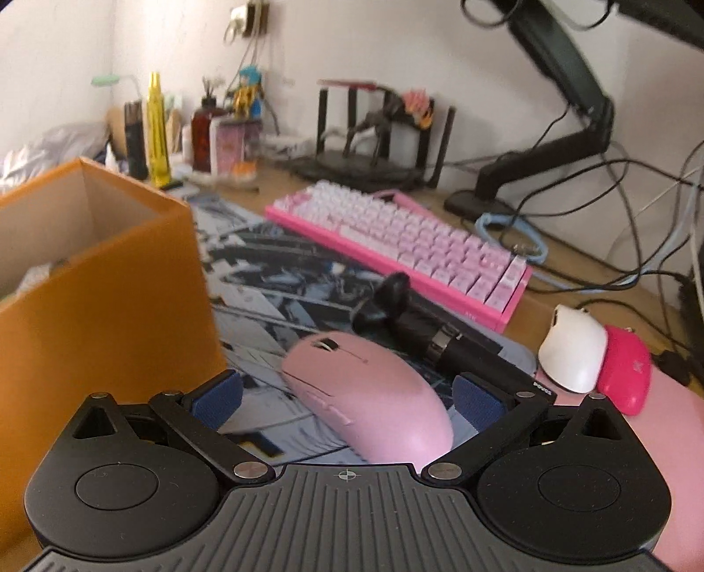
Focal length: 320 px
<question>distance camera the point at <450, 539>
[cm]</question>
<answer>3.9 cm</answer>
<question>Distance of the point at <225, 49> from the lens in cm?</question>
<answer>71.0 cm</answer>
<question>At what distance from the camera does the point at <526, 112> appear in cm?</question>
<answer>44.4 cm</answer>
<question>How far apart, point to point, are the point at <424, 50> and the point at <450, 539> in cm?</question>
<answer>68.2 cm</answer>
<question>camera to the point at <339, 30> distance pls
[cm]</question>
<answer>54.3 cm</answer>
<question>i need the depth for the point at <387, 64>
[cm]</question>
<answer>53.7 cm</answer>
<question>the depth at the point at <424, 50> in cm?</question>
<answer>48.5 cm</answer>
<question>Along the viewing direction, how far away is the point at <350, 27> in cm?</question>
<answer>52.9 cm</answer>
